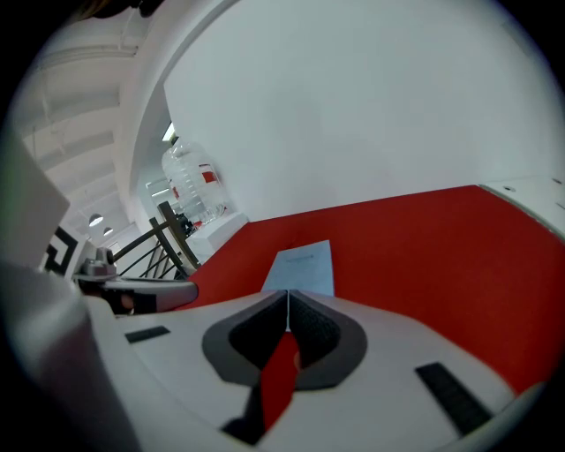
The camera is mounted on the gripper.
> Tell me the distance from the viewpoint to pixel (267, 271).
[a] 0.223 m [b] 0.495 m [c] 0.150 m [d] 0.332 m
[d]
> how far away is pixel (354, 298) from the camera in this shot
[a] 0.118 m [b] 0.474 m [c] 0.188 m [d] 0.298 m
[c]
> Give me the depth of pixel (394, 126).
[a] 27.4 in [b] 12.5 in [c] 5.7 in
[b]
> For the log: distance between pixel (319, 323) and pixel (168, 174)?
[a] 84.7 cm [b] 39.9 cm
[a]
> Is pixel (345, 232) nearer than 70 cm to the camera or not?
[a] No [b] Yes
[b]
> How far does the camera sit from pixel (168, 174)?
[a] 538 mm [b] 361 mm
[a]
